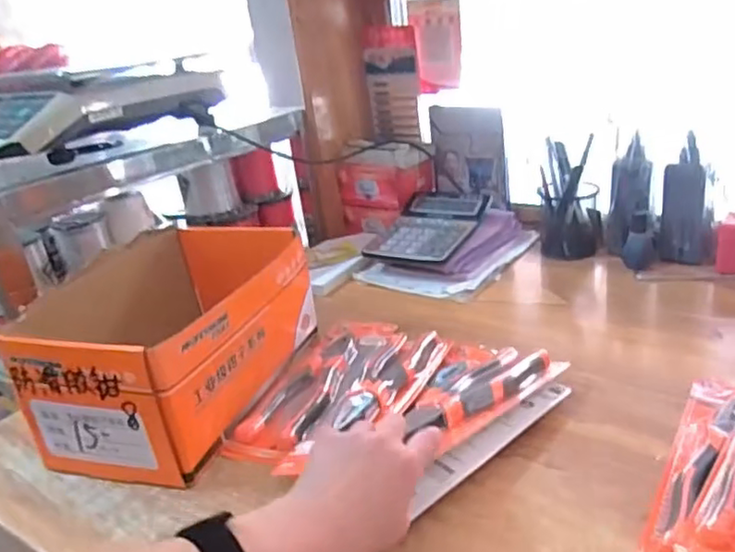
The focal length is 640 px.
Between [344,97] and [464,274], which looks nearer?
[464,274]

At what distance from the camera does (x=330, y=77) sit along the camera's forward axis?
1.036m

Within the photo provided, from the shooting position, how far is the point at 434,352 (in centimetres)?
67.0

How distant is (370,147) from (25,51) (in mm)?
602

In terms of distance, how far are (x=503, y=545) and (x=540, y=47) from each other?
80.4 cm

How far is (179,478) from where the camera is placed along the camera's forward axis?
0.566m

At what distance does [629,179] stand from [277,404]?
548mm

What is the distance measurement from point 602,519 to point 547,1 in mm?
827

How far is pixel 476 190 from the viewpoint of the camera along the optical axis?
1.048m

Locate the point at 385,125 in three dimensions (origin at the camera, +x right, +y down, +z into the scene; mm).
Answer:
(34, -266, 1128)

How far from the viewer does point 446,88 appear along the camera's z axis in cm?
104.7

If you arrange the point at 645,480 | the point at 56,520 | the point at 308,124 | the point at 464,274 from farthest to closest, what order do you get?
the point at 308,124 → the point at 464,274 → the point at 56,520 → the point at 645,480

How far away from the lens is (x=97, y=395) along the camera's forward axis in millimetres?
549

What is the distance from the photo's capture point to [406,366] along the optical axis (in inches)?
25.09

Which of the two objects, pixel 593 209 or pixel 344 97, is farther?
pixel 344 97

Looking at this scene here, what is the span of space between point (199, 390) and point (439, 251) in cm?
42.6

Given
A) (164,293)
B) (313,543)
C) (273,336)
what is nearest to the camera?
(313,543)

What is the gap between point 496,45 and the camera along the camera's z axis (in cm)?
101.5

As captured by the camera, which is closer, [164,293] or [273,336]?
[273,336]

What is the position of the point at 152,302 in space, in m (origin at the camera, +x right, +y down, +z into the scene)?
(-0.250, 0.031, 0.766)

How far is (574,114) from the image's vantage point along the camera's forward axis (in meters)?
0.995

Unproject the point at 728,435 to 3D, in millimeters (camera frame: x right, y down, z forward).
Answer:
(294, 130, 498)

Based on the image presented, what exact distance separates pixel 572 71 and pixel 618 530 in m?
0.750
